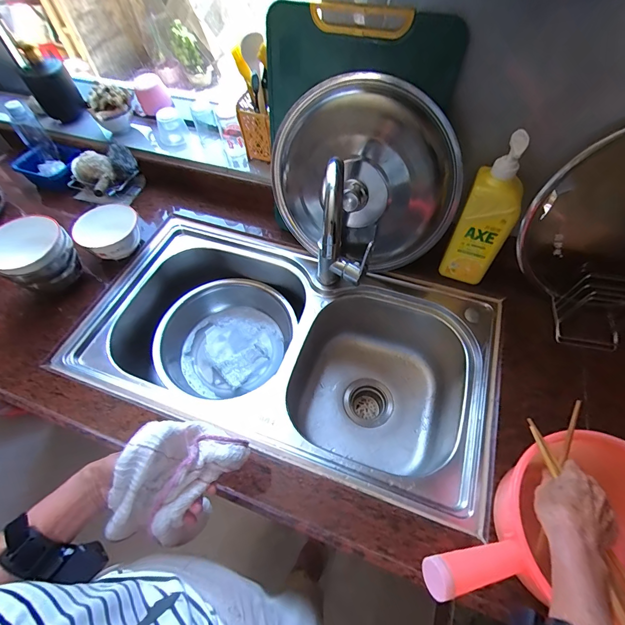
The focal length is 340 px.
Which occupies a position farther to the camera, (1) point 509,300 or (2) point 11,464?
(2) point 11,464

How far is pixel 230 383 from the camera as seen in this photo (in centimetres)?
79.9

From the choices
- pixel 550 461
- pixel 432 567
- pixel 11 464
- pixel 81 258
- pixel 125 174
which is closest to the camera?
pixel 432 567

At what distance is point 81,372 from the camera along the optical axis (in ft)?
2.07

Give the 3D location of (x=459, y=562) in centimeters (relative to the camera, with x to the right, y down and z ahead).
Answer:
(15.2, 25.8, 35.4)

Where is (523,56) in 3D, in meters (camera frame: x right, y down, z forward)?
(0.328, -0.397, 0.534)

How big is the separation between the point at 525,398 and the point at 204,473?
512mm

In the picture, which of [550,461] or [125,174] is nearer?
[550,461]

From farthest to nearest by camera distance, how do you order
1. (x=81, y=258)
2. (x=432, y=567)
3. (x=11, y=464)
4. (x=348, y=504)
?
1. (x=11, y=464)
2. (x=81, y=258)
3. (x=348, y=504)
4. (x=432, y=567)

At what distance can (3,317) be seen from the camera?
2.275ft

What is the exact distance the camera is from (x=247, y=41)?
0.65 meters

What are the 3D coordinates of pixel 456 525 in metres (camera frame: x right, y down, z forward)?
(0.201, 0.298, 0.481)

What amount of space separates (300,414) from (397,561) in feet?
1.06

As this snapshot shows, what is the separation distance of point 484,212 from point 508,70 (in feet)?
0.73

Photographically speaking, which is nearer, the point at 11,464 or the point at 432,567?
the point at 432,567

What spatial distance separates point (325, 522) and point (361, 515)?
0.170 ft

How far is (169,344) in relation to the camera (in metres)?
0.85

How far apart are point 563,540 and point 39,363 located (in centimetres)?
80.5

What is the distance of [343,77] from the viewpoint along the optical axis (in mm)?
527

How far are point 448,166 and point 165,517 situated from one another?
64.8cm

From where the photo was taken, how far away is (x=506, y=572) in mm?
356

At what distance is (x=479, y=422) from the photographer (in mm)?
567

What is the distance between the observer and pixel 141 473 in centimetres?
37.4
